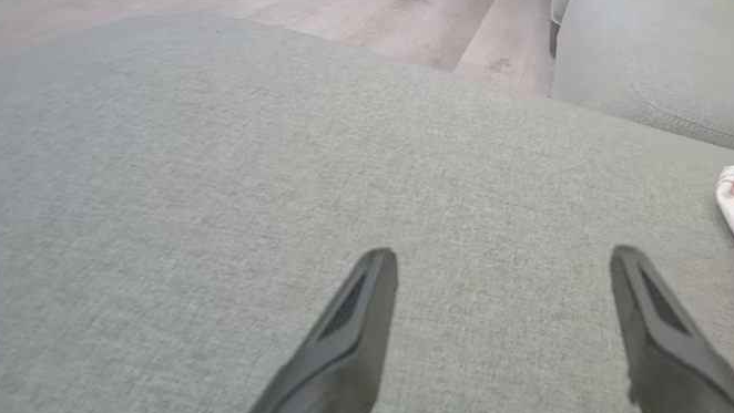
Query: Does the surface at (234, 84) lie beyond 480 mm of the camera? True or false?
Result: False.
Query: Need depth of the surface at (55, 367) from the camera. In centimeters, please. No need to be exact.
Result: Approximately 18 cm.
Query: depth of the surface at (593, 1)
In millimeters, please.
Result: It's roughly 1082 mm from the lens.
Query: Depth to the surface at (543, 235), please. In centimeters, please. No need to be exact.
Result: It's roughly 24 cm from the lens.
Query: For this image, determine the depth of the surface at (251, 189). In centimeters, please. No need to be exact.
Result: The depth is 25 cm.
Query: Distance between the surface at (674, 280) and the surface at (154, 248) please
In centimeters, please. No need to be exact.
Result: Estimated: 21 cm.
